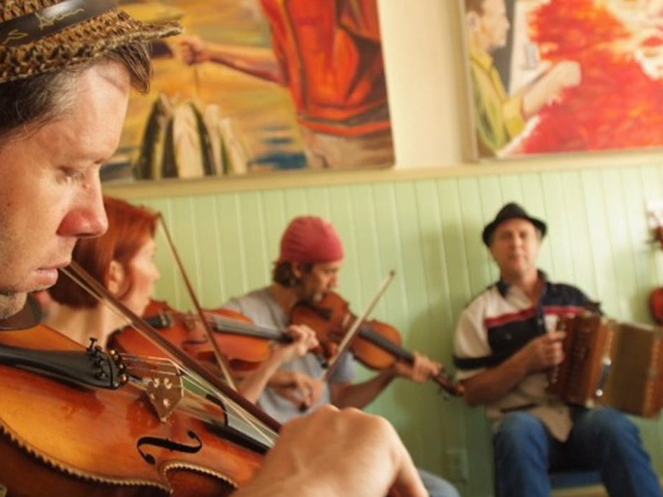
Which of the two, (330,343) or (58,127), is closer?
(58,127)

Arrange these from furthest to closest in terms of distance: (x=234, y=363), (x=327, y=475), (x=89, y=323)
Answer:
(x=234, y=363) → (x=89, y=323) → (x=327, y=475)

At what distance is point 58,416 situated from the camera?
85 cm

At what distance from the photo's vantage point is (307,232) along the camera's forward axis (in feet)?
10.6

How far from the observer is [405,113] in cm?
375

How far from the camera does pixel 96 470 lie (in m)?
0.83

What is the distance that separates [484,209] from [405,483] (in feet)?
10.1

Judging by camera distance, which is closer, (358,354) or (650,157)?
(358,354)

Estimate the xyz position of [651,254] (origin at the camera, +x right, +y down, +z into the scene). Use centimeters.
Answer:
(131, 2, 387)

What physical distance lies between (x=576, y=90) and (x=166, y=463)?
3238 mm

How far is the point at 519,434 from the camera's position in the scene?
10.1 ft

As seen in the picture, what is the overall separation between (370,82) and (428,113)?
0.94ft

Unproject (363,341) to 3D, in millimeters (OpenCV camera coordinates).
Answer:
(113, 327, 3323)

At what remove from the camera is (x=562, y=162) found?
3836 mm

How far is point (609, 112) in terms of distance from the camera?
3.84m

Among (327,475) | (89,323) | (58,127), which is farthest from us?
(89,323)

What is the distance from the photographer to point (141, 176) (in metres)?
3.45

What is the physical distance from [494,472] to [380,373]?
57 cm

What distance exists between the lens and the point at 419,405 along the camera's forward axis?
363cm

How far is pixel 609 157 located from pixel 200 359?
2017mm

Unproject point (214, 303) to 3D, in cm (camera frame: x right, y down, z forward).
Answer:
(-44, 20, 350)

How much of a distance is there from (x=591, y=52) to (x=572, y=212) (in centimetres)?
66

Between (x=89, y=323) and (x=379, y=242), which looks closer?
(x=89, y=323)
